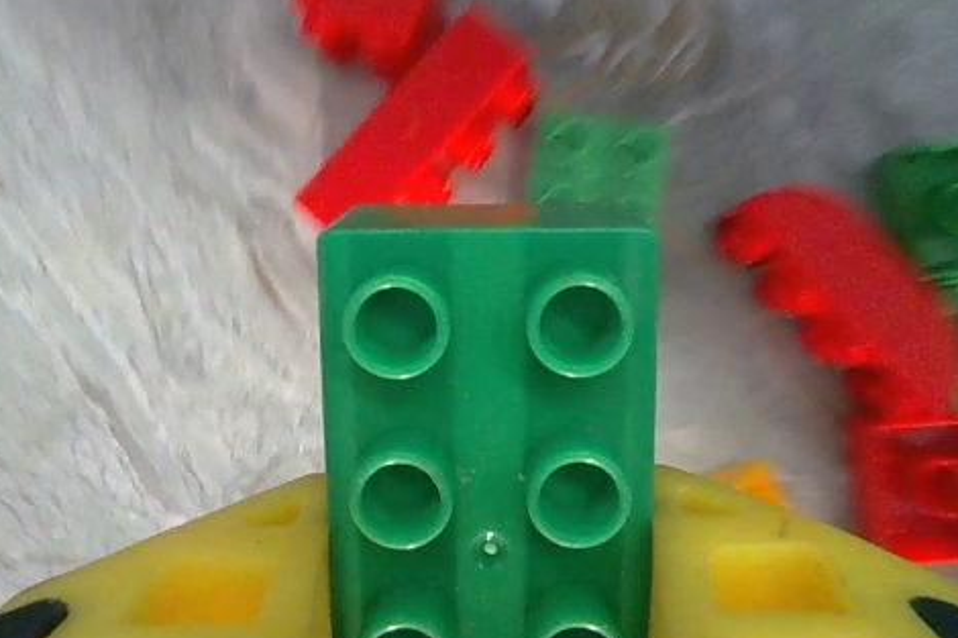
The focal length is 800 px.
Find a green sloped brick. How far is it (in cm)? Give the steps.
Location: (490, 329)
Opposite edges: (327, 453), (653, 453)
Size in the image = 653 - 327 = 326 px
Real size ≈ 3.1 cm
Depth = focal length × real size / size in the image = 800 × 3.1 / 326 = 7.6 cm
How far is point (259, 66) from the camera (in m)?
0.225
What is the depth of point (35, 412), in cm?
21.9
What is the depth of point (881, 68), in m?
0.211
